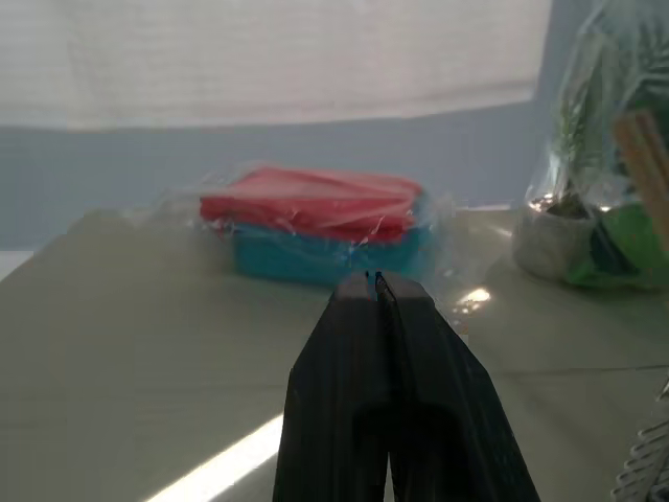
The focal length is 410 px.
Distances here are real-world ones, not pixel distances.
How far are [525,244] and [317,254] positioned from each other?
0.250 m

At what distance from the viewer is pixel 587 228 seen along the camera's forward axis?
0.408 meters

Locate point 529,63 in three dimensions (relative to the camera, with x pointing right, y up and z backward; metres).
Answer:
(0.345, 0.333, -0.711)

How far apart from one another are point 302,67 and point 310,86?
3.5cm

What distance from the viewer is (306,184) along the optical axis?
538mm

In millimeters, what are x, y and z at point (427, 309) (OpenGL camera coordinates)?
(17, -10, -74)

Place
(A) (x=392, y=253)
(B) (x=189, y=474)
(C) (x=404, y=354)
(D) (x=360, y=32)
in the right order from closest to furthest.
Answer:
(C) (x=404, y=354) < (B) (x=189, y=474) < (A) (x=392, y=253) < (D) (x=360, y=32)

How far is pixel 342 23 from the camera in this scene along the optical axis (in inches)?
27.16

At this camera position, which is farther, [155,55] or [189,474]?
[155,55]

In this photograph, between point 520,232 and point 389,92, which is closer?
point 520,232

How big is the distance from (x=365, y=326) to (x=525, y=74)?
2.627 ft

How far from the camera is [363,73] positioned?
0.730 meters

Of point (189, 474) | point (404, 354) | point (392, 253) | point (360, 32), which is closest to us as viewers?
point (404, 354)

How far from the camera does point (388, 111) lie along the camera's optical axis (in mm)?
761

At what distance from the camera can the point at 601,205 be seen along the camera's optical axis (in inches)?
15.26

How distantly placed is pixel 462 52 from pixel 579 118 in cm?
38.8

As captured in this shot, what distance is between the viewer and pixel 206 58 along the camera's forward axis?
0.737 m

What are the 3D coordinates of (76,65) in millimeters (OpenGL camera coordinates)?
(-470, 348, -752)

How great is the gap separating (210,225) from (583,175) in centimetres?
39.0

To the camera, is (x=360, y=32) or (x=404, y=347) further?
(x=360, y=32)

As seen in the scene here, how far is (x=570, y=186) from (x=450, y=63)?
0.391 m

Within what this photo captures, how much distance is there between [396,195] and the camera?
491 mm

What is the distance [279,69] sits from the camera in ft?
2.412
